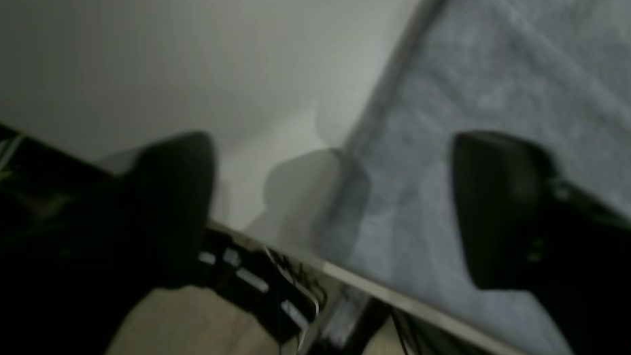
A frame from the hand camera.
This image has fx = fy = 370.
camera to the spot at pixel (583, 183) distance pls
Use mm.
180 mm
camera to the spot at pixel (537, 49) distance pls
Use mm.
167 mm
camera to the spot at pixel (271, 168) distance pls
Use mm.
161 mm
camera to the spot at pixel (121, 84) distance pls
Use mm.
151 mm
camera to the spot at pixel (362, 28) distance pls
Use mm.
157 mm
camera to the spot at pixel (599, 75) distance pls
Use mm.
173 mm
